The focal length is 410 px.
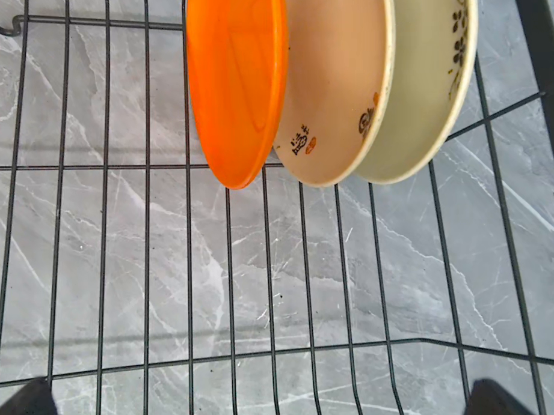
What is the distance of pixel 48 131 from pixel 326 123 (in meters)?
0.19

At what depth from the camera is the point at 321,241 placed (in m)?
0.31

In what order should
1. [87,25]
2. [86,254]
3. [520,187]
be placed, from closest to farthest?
[86,254]
[87,25]
[520,187]

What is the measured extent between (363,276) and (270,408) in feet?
0.35

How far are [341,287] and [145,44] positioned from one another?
22.5 cm

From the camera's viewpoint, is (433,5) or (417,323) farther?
(417,323)

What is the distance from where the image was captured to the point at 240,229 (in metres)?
0.29

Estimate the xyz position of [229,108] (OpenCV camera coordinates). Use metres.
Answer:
(-0.031, -0.060, 0.254)

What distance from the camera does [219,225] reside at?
29.2 centimetres

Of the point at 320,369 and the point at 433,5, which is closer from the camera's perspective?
the point at 433,5

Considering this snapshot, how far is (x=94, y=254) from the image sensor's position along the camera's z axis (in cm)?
26.9

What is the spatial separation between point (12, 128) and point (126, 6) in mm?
118

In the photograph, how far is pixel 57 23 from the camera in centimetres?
28.4

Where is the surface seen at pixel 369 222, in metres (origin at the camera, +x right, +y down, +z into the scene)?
(0.071, 0.010, 0.321)

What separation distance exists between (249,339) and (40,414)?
0.670 feet

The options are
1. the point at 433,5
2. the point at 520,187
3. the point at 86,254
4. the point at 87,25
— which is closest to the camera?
the point at 433,5

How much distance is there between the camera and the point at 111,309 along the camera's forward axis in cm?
26.8

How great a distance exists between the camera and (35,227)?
26.3 cm

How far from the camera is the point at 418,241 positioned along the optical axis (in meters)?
0.33

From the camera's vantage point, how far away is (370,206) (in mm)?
313

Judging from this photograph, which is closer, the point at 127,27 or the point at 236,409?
the point at 236,409

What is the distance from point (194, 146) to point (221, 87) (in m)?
0.05

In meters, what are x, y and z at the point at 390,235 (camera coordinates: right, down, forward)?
(0.088, 0.019, 0.323)
